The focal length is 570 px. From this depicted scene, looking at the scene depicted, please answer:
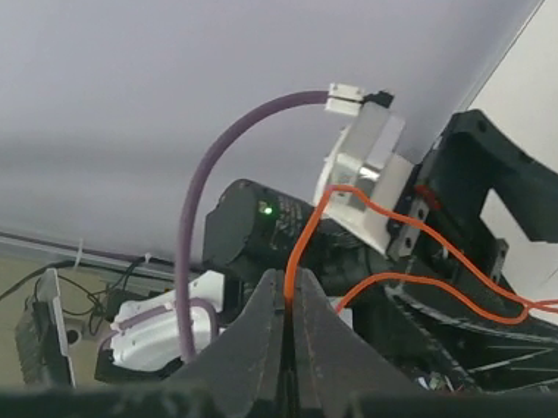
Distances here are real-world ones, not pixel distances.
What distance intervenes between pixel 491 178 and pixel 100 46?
0.482 metres

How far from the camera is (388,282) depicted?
27.6cm

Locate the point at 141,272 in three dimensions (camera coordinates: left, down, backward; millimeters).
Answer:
(197, 91, -829)

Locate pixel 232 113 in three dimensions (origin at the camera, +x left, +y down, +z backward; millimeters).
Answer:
(59, -122, -735)

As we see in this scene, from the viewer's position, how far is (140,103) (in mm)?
701

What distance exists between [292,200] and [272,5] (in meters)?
0.387

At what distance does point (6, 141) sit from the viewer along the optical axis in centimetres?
70.0

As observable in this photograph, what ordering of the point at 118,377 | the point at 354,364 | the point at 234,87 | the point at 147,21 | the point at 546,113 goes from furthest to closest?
the point at 234,87 → the point at 147,21 → the point at 546,113 → the point at 118,377 → the point at 354,364

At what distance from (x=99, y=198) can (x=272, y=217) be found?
506 millimetres

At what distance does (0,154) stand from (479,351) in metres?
0.625

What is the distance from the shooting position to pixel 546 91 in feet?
1.972

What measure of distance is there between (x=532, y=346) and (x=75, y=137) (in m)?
0.595

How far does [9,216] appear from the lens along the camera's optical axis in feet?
2.516

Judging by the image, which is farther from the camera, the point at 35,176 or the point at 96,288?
the point at 96,288

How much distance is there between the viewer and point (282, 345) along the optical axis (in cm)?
9.5

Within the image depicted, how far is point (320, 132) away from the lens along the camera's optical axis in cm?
78.0

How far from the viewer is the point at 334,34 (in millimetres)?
693

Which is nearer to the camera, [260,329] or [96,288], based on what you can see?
[260,329]

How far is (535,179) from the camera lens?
1.038ft

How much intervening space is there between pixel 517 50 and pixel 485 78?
59 mm

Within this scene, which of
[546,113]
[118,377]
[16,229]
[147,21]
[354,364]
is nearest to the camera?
[354,364]

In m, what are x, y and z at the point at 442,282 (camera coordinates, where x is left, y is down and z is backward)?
(-0.082, 0.037, -0.283)

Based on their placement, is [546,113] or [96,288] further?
[96,288]
